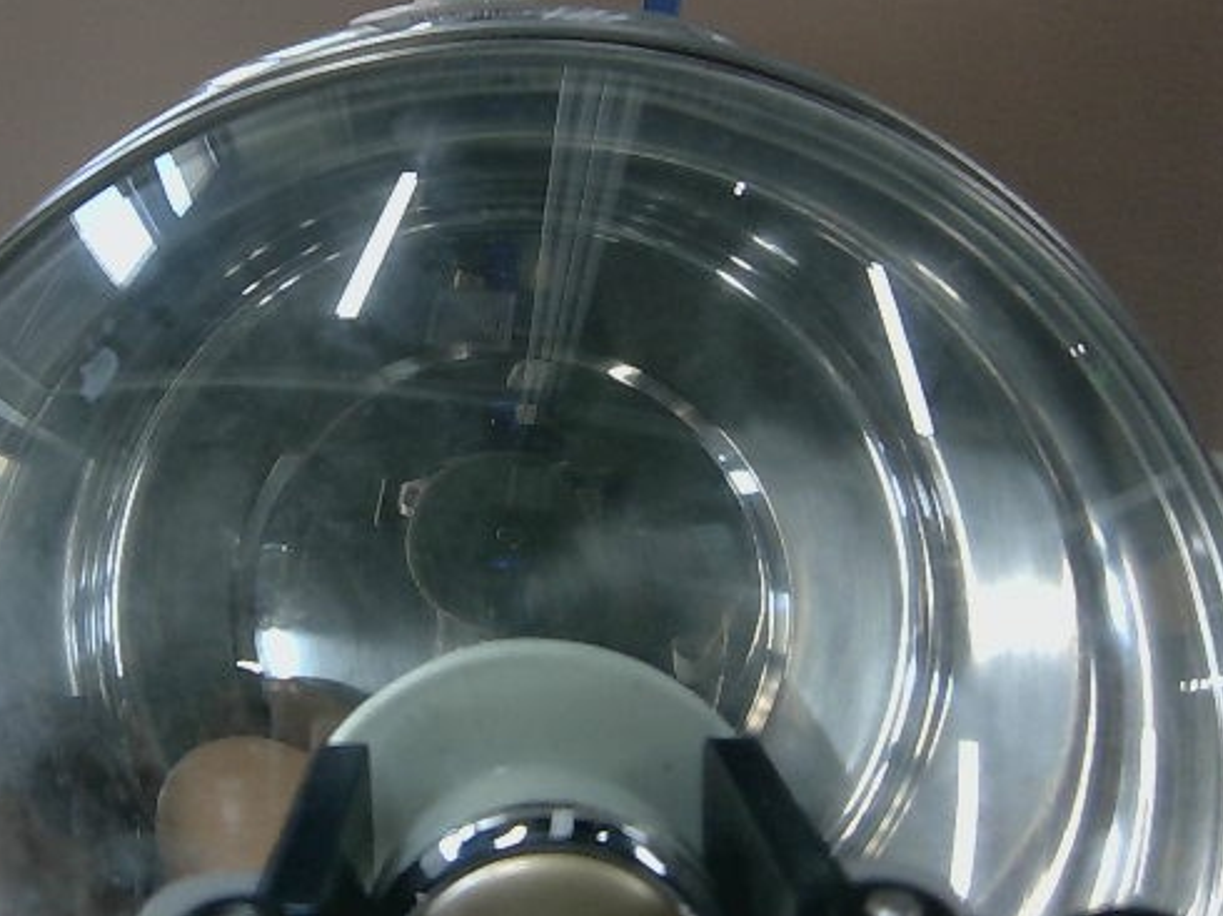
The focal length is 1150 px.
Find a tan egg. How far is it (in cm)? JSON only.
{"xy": [230, 789], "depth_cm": 25.1}
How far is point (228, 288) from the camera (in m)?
0.215
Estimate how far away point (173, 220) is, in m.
0.194
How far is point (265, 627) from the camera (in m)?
0.274
